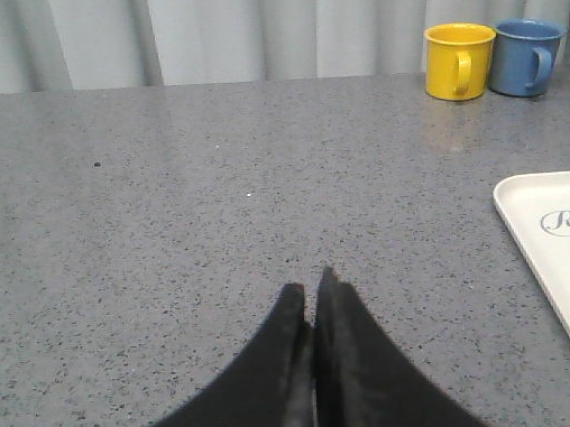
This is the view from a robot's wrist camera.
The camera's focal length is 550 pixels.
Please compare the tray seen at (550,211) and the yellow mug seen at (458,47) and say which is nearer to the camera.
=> The tray
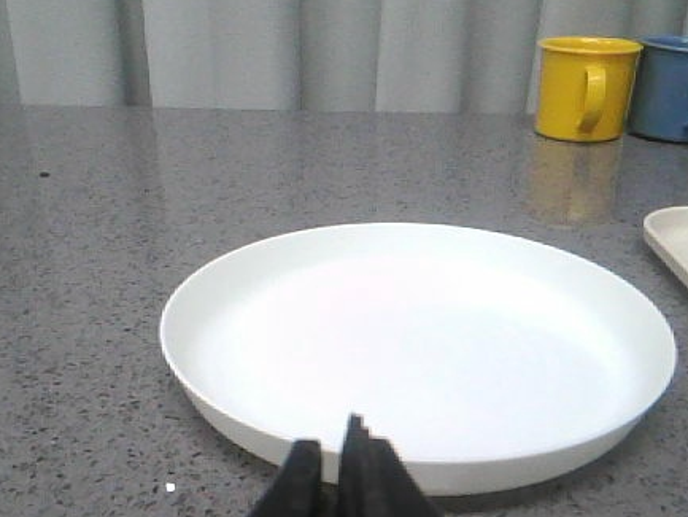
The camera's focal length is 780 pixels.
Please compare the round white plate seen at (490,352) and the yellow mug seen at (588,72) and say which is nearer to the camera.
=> The round white plate
